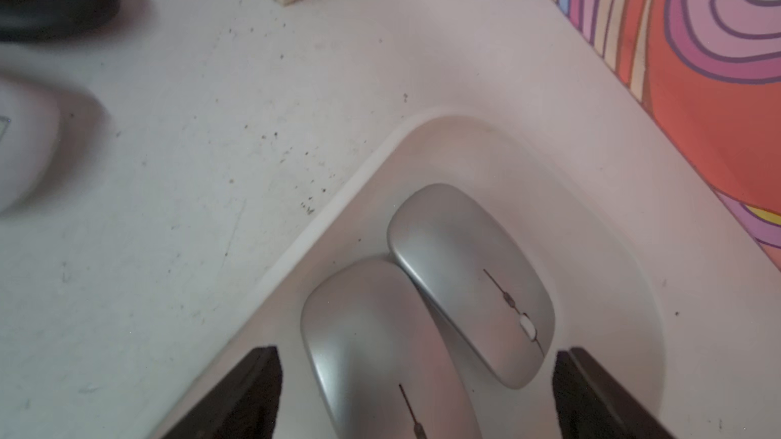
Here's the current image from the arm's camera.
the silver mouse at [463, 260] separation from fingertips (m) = 0.09
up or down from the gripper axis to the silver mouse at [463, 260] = down
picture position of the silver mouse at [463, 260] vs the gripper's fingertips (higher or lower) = higher
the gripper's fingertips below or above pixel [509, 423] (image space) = above
